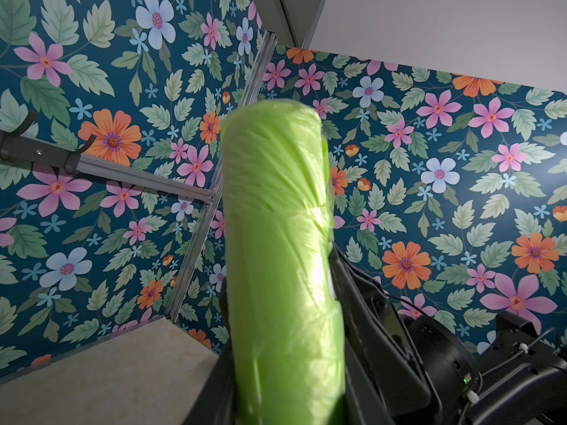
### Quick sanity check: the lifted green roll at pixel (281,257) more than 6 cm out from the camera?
yes

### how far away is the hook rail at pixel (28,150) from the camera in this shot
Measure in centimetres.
36.1 cm

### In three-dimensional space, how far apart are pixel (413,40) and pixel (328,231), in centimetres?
87.8 cm

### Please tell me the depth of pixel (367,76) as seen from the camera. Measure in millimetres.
720 mm

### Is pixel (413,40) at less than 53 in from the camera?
yes

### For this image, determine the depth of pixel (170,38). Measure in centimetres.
51.8 cm

